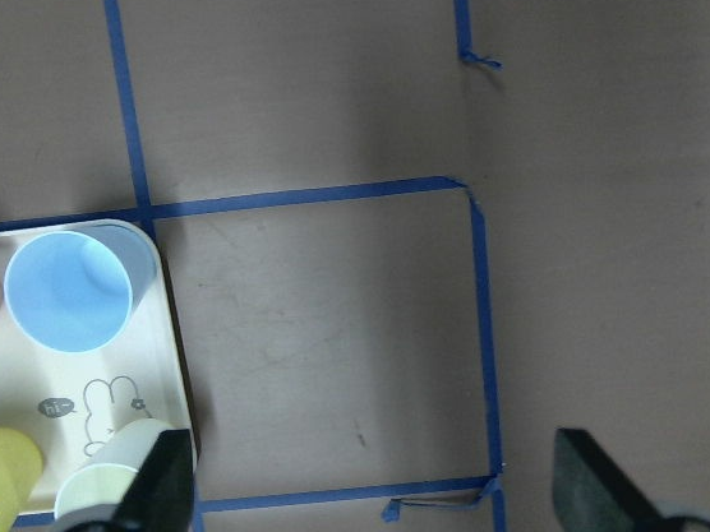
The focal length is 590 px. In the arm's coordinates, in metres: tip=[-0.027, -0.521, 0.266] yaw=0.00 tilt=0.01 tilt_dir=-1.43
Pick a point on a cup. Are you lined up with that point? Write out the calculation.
Cup: at (75, 283)
Going straight down, the gripper lands at: (351, 258)
Offset right in the picture ~ -0.197 m
Offset up in the picture ~ -0.011 m
Picture right, in the arm's axes = (cos(yaw), sin(yaw)) = (cos(0.00), sin(0.00)) = (1.000, 0.000)
Picture up, in the arm's axes = (-sin(yaw), cos(yaw)) = (0.000, 1.000)
Move = offset right * picture right + offset up * picture up = -0.197 * (1.000, 0.000) + (-0.011) * (0.000, 1.000) = (-0.197, -0.011) m
New position = tip + move = (-0.027, -0.521) + (-0.197, -0.011) = (-0.224, -0.532) m
Distance to move = sqrt((-0.197)**2 + (-0.011)**2) = 0.197 m
Lined up (within 0.02 m)? 0.197 >= 0.02, so no
